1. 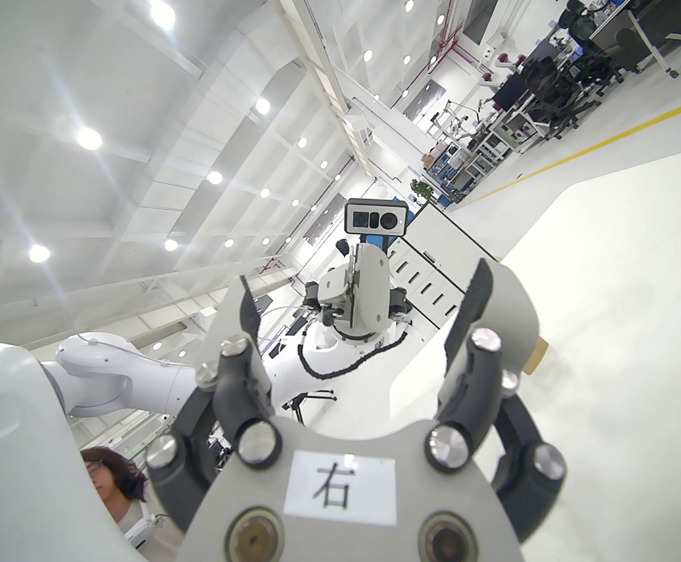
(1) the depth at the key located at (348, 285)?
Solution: 0.25 meters
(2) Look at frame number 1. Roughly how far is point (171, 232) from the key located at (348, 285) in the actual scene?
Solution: 5.16 meters
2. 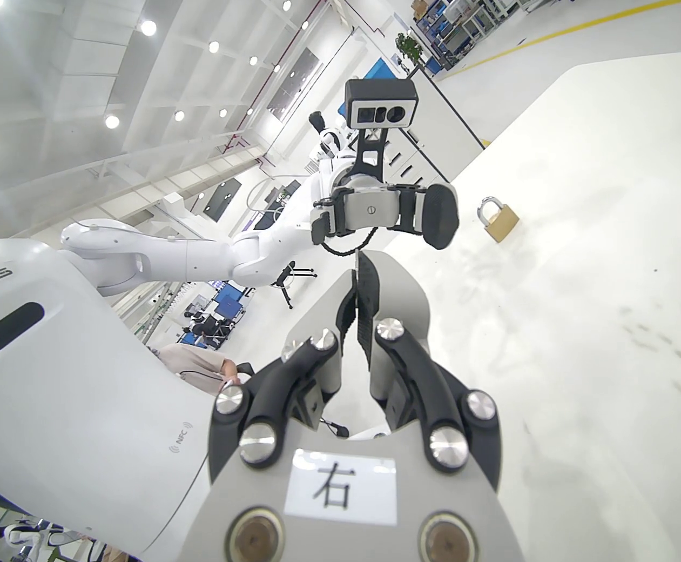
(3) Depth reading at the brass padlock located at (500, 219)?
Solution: 0.35 meters
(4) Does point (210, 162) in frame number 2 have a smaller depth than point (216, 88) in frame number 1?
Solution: No
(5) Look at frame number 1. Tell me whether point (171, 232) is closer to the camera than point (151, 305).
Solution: Yes
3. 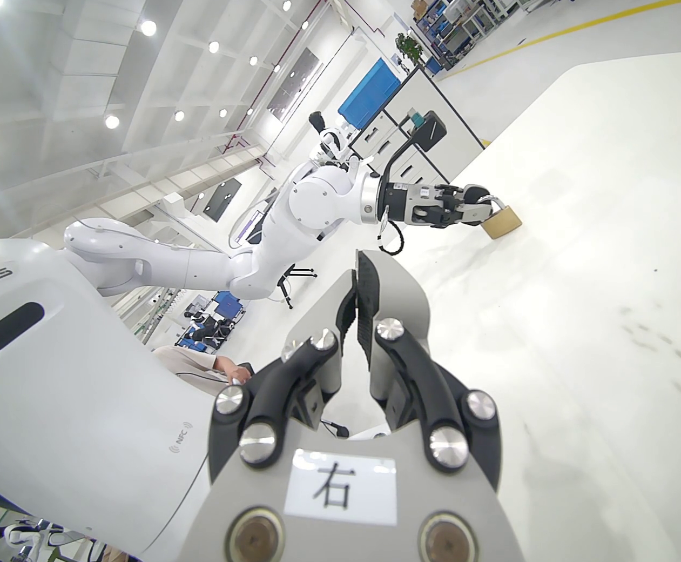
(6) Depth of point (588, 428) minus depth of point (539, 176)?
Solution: -0.19 meters
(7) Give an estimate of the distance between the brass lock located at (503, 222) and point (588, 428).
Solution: 0.26 meters
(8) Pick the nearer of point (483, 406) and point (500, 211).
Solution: Point (483, 406)
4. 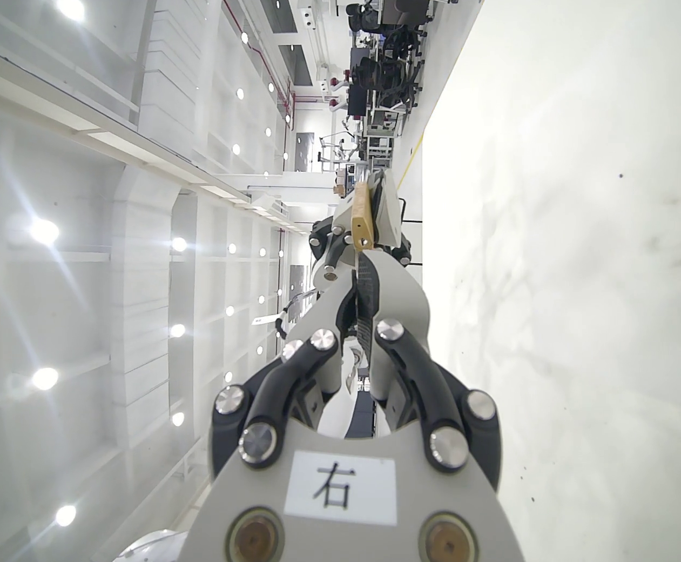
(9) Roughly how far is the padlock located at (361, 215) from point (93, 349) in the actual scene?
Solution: 3.86 meters
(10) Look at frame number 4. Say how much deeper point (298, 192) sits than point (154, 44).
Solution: 1.98 meters
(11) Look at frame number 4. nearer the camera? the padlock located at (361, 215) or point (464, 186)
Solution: The padlock located at (361, 215)
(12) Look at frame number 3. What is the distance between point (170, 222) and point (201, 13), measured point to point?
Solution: 3.04 meters
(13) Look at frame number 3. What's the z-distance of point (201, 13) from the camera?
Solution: 2.94 meters
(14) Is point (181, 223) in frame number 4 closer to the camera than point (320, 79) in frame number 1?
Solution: Yes
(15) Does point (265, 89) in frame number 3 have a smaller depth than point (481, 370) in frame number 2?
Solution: No
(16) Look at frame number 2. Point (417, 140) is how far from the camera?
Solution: 1.78 meters
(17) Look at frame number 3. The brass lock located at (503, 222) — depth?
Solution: 0.35 meters
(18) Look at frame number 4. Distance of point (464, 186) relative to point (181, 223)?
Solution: 4.42 meters
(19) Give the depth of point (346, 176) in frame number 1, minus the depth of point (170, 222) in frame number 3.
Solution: 2.65 meters
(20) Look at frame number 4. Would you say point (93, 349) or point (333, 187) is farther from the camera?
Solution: Point (333, 187)
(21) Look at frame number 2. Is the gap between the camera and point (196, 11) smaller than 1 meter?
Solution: No
